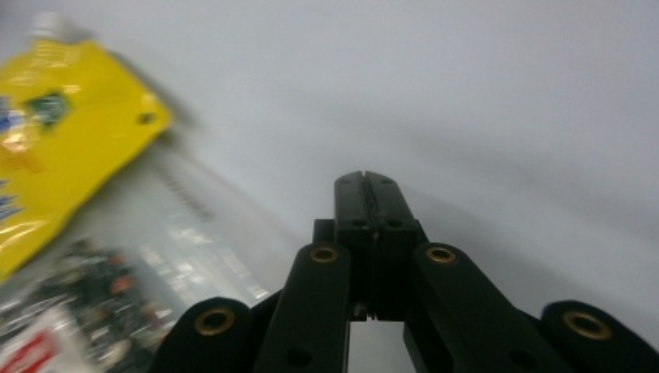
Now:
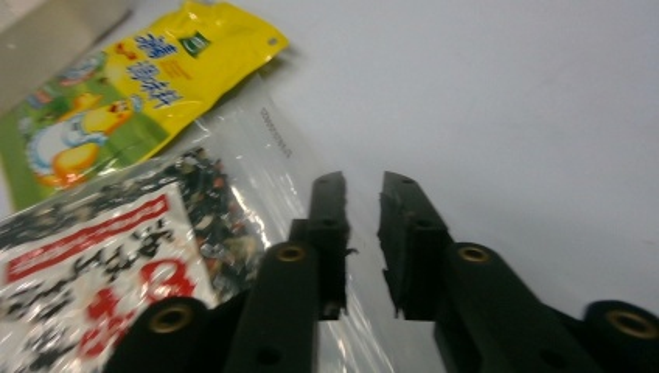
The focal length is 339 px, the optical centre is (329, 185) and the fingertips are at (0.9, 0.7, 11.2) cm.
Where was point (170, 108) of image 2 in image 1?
[1, 232]
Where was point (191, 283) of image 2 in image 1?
out of view
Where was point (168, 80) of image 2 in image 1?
[6, 175]
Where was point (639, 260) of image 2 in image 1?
out of view
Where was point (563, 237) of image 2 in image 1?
out of view
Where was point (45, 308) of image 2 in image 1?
out of view
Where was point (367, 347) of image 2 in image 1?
out of view
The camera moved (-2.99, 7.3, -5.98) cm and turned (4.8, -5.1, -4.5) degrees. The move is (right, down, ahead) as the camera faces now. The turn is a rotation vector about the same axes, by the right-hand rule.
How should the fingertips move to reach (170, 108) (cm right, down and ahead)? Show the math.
Same point in image 1: (1, 232)
Lens distortion: small
Without the rotation = (1, 232) rotated by (-4.8, 5.1, 4.5) degrees = (48, 233)
Shift in y = 233 - 108 = 125 px
Pixels from centre = 233 - 185 = 48 px
Depth = (focal length × move down - pixels from centre × move ahead) / shift = (339 × 7.3 - 48 × (-5.98)) / 125 = (2474.7 - (-287.04)) / 125 = 2761.74 / 125 = 22.1 cm
Right of the camera = (x - centre x) × depth / focal length = (170 - 329) × 22.1 / 339 = -10.4 cm
Down from the camera = (y - centre y) × depth / focal length = (108 - 185) × 22.1 / 339 = -5.0 cm
From the fingertips = (right, down, depth) - fingertips = (-10.4, -5.0, 22.1) - (0.9, 0.7, 11.2) = (-11.3, -5.7, 10.9) cm
Between the fingers? no
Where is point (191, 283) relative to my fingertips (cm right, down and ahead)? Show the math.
Same point in image 1: out of view, so can't triangulate
Depth ≈ 14.8 cm
Right of the camera = (x - centre x) × depth / focal length = (191 - 329) × 14.8 / 339 = -6.0 cm
Down from the camera = (y - centre y) × depth / focal length = (283 - 185) × 14.8 / 339 = 4.3 cm
From the fingertips = (right, down, depth) - fingertips = (-6.0, 4.3, 14.8) - (0.9, 0.7, 11.2) = (-6.9, 3.6, 3.6) cm
Between the fingers? no
